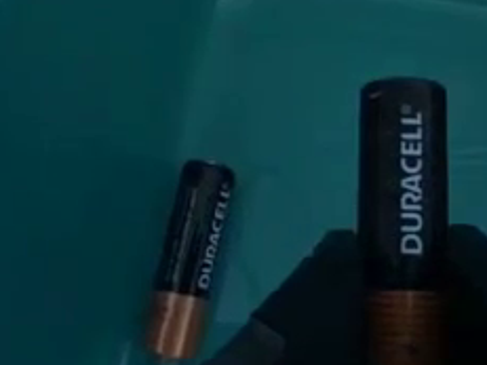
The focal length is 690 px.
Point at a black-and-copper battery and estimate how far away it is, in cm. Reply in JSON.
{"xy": [401, 207], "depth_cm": 9.6}
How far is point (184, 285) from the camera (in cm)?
17.2
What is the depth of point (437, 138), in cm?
10.1
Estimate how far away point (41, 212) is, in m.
0.139
